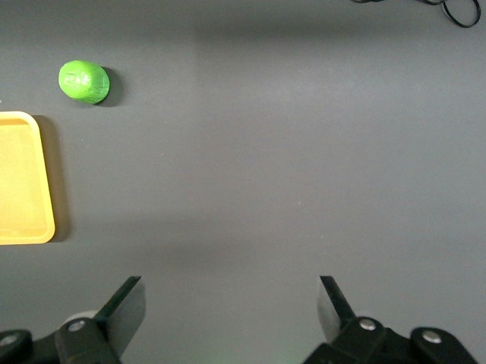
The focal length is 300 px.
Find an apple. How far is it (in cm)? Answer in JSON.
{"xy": [84, 80], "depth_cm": 48.7}
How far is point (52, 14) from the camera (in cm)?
53.6
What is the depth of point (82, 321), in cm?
10.5
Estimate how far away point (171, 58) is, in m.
0.545
